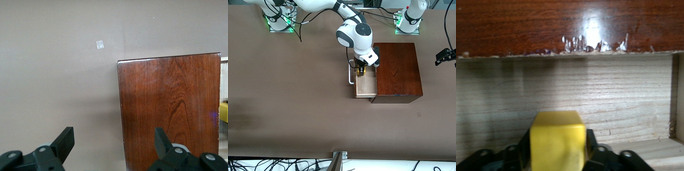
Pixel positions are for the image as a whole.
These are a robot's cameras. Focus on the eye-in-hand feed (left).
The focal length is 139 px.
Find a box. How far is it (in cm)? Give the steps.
Pixel: (169, 106)
Endpoints: (121, 116), (218, 108)
Apparent span = √((218 - 121)² + (116 - 108)²) = 97 px
Actual span ≈ 25.3 cm
Distance from the camera = focal length × actual span / apparent span = 139 × 25.3 / 97 = 36.3 cm
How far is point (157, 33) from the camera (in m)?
0.535
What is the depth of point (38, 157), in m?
0.101
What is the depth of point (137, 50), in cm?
54.4
